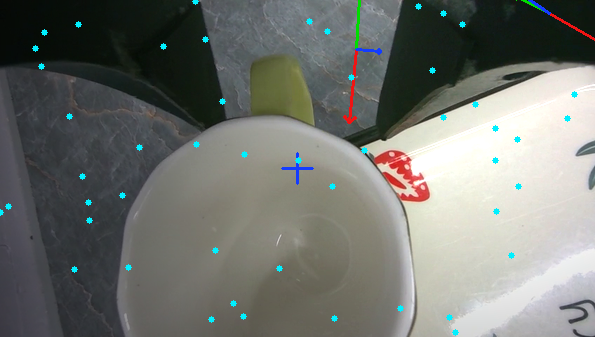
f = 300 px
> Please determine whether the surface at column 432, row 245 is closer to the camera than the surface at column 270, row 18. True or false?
True.
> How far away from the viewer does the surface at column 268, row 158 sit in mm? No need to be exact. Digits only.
108
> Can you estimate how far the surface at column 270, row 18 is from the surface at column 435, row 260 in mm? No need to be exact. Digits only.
212
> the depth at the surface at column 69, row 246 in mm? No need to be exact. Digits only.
229
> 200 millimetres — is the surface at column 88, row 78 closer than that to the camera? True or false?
True.
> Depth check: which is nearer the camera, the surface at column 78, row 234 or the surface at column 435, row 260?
surface at column 435, row 260
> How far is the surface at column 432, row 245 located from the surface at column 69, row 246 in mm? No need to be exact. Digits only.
259
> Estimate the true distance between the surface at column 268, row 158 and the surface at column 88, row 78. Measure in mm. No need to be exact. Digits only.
57
